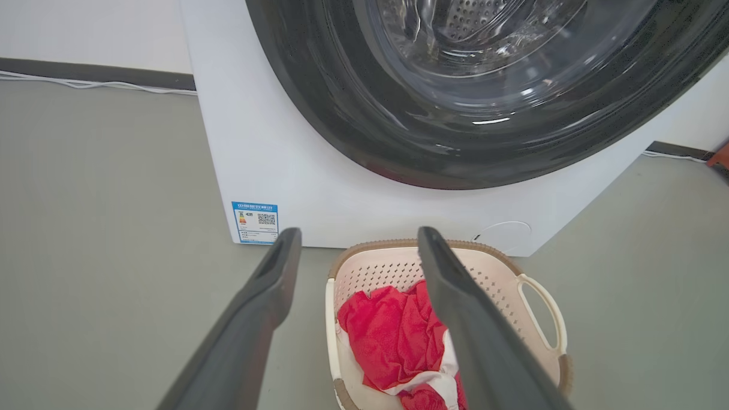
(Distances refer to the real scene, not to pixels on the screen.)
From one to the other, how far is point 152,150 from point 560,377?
2.806ft

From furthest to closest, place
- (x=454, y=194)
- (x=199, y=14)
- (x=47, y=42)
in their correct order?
(x=47, y=42) > (x=454, y=194) > (x=199, y=14)

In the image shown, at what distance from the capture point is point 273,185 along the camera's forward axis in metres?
0.415

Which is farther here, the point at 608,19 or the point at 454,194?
the point at 454,194

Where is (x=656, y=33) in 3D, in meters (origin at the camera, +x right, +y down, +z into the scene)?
(0.301, -0.176, 0.278)

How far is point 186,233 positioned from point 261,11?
447 millimetres

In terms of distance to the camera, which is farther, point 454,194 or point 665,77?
point 454,194

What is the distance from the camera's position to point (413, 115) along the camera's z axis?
0.342 meters

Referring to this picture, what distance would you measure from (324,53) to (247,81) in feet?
0.287

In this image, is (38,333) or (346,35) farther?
(38,333)

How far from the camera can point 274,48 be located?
257 mm

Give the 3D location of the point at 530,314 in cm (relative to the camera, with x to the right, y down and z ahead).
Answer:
(23.7, 15.8, 42.2)

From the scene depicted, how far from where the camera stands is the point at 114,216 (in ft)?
1.757

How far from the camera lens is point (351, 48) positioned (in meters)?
0.281

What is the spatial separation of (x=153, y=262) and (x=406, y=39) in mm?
529

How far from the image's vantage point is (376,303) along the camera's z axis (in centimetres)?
48.2

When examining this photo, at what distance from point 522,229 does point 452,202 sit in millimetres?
181

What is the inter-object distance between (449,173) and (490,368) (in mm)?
349

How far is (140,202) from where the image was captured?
56.4cm

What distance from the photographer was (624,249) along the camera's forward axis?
0.693 meters

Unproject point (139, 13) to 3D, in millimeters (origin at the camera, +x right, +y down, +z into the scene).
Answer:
(-598, -508, 721)

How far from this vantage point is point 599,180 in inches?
17.98

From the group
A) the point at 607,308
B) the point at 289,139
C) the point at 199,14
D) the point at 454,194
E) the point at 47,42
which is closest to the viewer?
the point at 199,14
